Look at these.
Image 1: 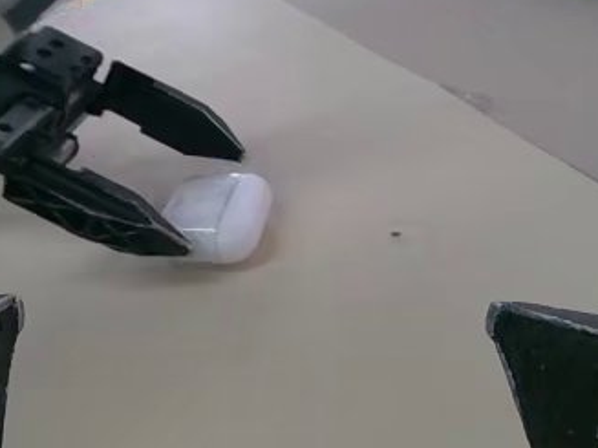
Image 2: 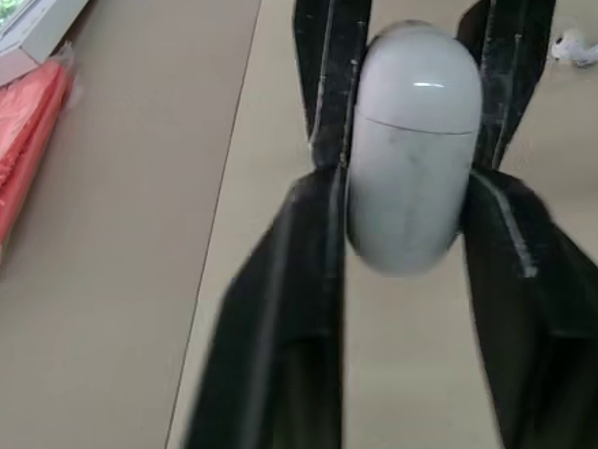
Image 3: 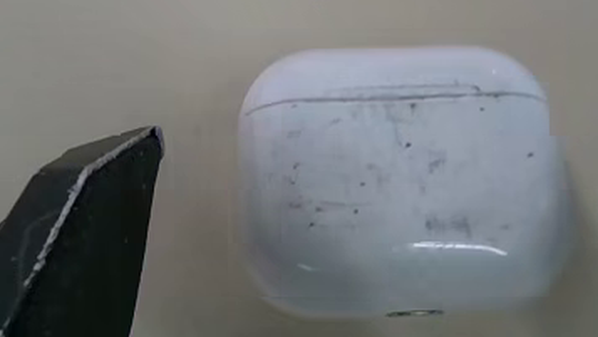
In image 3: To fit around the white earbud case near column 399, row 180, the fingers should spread 0.05 metres.
